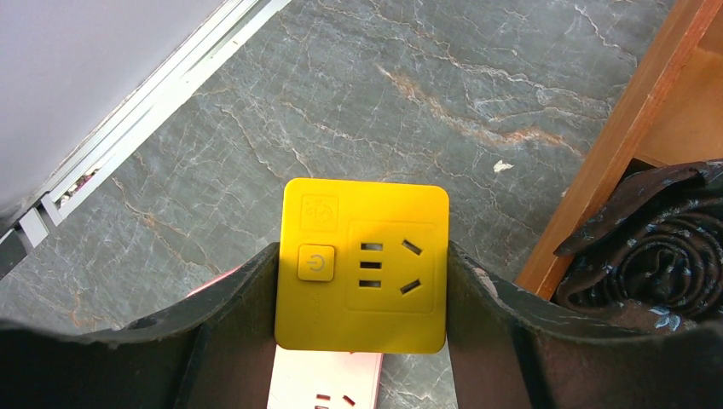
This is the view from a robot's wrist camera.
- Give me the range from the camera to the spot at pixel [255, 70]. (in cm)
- I'd say 26 cm.
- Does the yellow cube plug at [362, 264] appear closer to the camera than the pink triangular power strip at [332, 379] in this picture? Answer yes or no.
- Yes
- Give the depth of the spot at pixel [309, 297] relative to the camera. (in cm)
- Roughly 12 cm from the viewpoint.
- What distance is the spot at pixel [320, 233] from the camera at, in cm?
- Close to 12 cm.
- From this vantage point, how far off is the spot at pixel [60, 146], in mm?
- Around 330 mm.
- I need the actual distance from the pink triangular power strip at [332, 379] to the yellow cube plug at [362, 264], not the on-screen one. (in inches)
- The distance is about 4 in.
